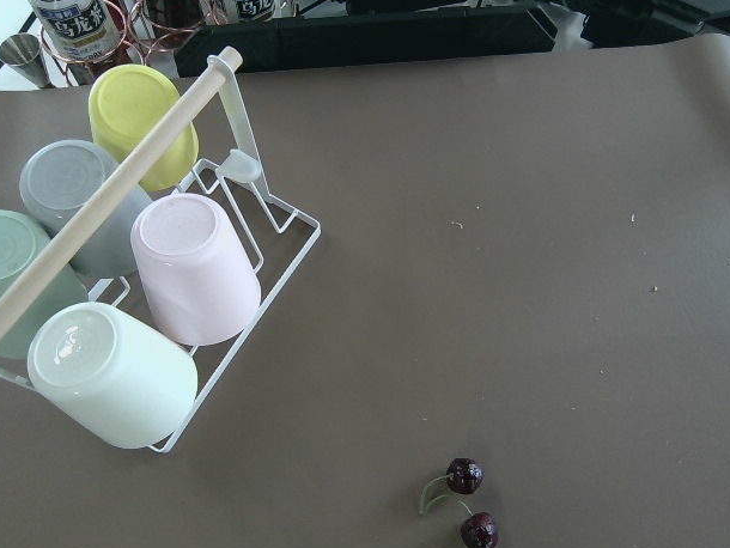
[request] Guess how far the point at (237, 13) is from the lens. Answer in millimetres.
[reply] About 538 mm.
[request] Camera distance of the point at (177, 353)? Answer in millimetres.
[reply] About 350 mm.
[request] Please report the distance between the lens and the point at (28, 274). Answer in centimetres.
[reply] About 29.8 cm.
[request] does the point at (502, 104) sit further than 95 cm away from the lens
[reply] No.
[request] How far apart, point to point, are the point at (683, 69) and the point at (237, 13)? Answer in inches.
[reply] About 18.3 in.
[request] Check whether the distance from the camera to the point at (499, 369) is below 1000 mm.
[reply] Yes.
